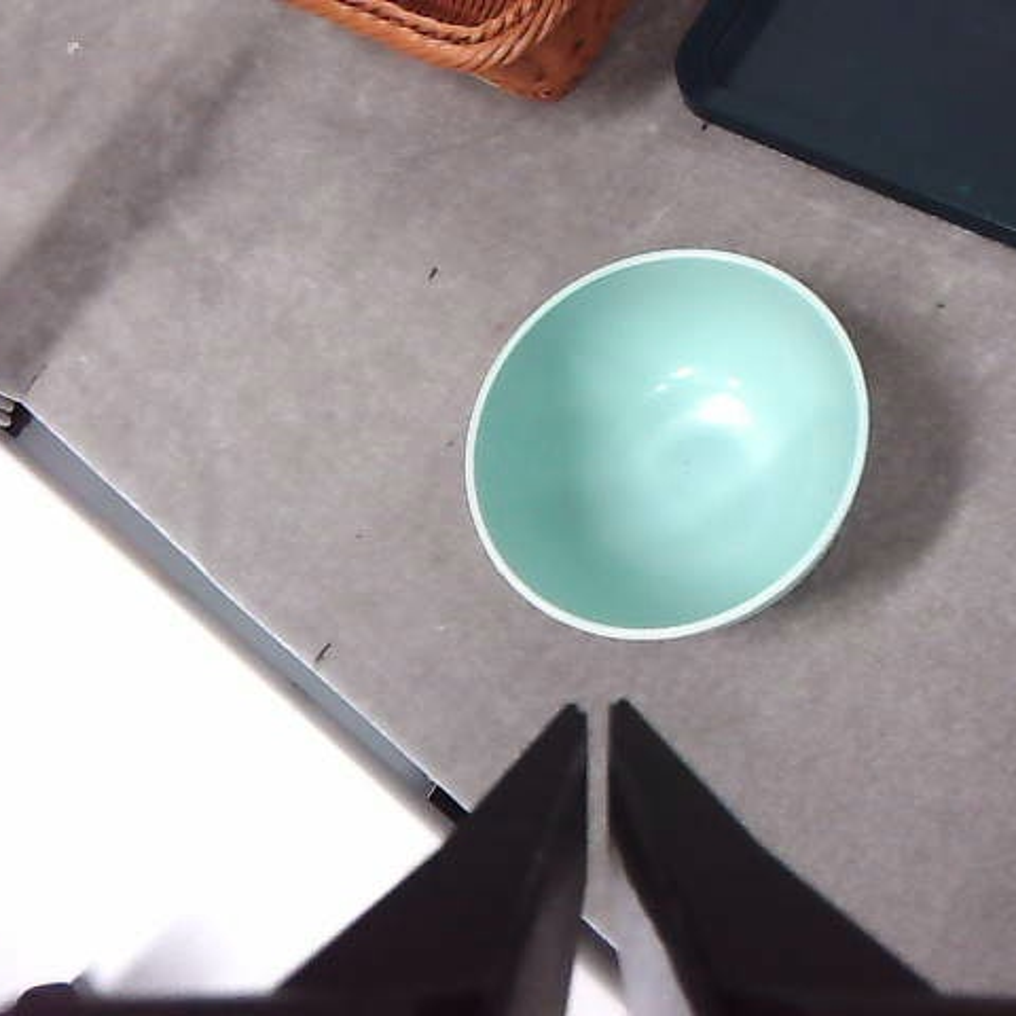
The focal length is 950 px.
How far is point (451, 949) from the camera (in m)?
0.071
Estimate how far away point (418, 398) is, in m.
0.375
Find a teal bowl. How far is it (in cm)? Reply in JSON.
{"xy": [667, 434], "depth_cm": 33.1}
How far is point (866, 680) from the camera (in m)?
0.288
